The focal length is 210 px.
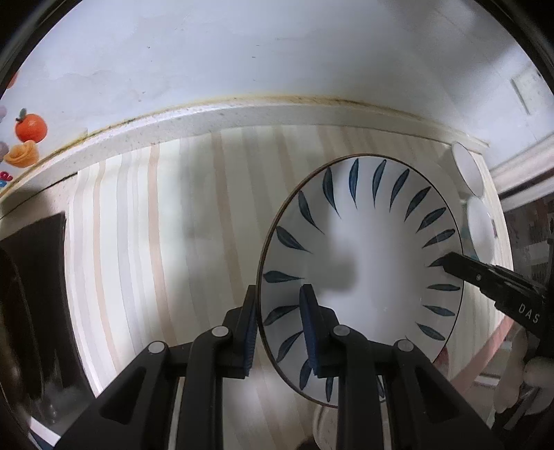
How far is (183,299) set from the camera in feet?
0.69

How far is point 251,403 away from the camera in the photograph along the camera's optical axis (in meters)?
0.19

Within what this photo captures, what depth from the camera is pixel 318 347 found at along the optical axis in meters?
0.07

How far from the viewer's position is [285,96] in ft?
0.85

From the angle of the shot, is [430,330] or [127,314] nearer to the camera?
[430,330]

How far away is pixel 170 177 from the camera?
24.1cm

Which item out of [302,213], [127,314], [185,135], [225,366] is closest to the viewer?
[225,366]

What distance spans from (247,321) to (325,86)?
31.6 cm

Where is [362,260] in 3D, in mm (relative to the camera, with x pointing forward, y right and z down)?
(159, 62, 21)

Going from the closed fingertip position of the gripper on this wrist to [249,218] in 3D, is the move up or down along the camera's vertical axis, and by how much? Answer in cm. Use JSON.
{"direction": "up", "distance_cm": 5.3}

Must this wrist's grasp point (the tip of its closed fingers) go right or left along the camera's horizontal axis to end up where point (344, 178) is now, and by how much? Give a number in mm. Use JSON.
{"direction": "right", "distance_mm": 41}

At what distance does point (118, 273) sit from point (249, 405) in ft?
0.73

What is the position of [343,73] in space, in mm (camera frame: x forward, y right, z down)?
(235, 86, -230)

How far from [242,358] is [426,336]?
0.498ft

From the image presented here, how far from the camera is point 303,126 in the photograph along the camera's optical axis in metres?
0.29

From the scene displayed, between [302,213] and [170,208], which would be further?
[170,208]

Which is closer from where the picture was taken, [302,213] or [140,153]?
[302,213]

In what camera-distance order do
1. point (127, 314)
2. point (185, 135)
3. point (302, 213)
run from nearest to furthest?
point (302, 213)
point (127, 314)
point (185, 135)

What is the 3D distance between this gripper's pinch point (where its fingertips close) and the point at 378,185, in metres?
0.10

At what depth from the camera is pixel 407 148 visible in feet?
1.04

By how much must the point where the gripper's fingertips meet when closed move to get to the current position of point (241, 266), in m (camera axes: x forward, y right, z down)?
(0.100, -0.047, 0.001)

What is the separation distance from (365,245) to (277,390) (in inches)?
7.28

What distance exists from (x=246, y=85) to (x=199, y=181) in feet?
0.47

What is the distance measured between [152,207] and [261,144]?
16.5cm

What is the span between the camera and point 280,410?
0.616ft

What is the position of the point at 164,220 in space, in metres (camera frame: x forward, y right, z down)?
(0.227, -0.143, -0.016)

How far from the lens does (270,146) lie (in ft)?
0.89
